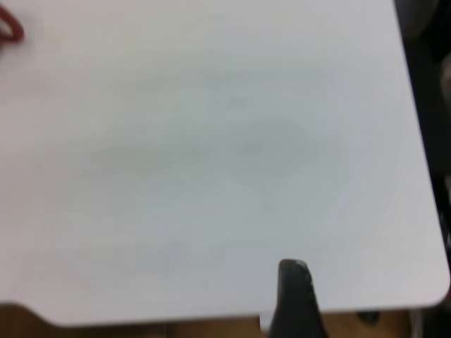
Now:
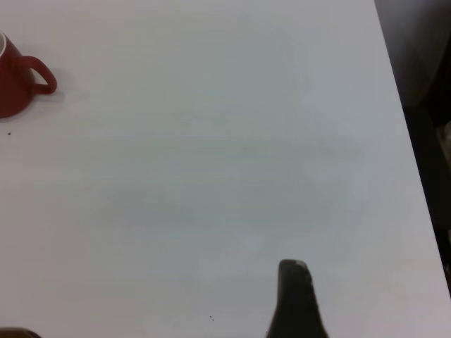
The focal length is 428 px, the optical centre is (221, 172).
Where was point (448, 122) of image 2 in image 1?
[448, 57]
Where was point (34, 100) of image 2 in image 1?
[1, 48]
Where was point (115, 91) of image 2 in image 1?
[90, 35]
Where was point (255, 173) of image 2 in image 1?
[245, 125]
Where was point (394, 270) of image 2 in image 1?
[388, 223]
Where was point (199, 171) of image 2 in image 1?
[185, 124]
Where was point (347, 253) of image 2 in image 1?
[340, 207]
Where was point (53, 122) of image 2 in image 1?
[25, 73]
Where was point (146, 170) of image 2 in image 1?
[128, 125]
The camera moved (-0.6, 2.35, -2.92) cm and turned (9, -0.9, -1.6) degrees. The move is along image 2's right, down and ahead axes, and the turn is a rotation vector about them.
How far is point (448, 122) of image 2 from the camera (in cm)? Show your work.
In image 1: (448, 57)
Lens distortion: small
Without the rotation = (448, 57) rotated by (-9, 0.9, 1.6) degrees = (452, 132)
Disparity in y = 132 - 122 = 10 px
Pixels from centre = 132 - 172 = -40 px
Depth = (focal length × move down - pixels from centre × move ahead) / disparity = (428 × 2.35 - (-40) × (-2.92)) / 10 = (1005.8 - 116.8) / 10 = 889 / 10 = 88.9 cm
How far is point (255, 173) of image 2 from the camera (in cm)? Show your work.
In image 1: (245, 125)
Lens distortion: small
Without the rotation = (245, 125) rotated by (-9, 0.9, 1.6) degrees = (252, 193)
Disparity in y = 193 - 173 = 20 px
Pixels from centre = 193 - 172 = 21 px
Depth = (focal length × move down - pixels from centre × move ahead) / disparity = (428 × 2.35 - 21 × (-2.92)) / 20 = (1005.8 - (-61.32)) / 20 = 1067.12 / 20 = 53.4 cm
